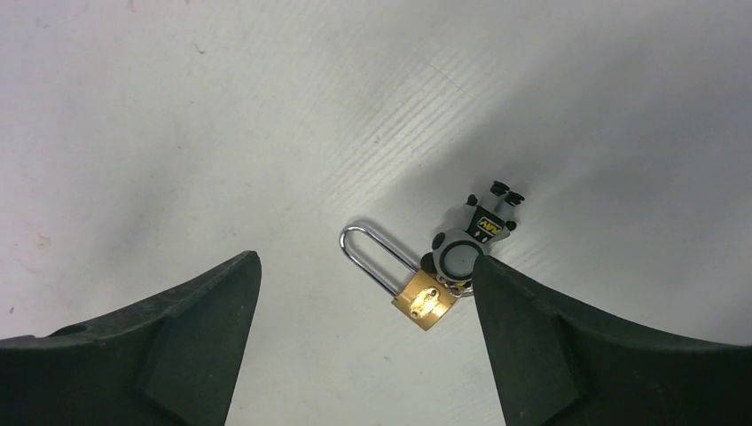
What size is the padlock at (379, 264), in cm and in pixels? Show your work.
True span ≈ 7.5 cm
Opposite edges: (341, 233), (443, 315)
Span in the image = √((443 − 341)² + (315 − 233)²) = 131 px
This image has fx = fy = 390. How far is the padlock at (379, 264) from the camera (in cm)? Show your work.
Distance = focal length × true span ÷ span in the image = 390 × 7.5 ÷ 131 = 22.3 cm
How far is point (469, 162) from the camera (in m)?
0.195
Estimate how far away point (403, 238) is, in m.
0.220
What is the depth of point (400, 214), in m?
0.217
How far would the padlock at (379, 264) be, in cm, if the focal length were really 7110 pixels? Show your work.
Distance = focal length × true span ÷ span in the image = 7110 × 7.5 ÷ 131 = 407.1 cm
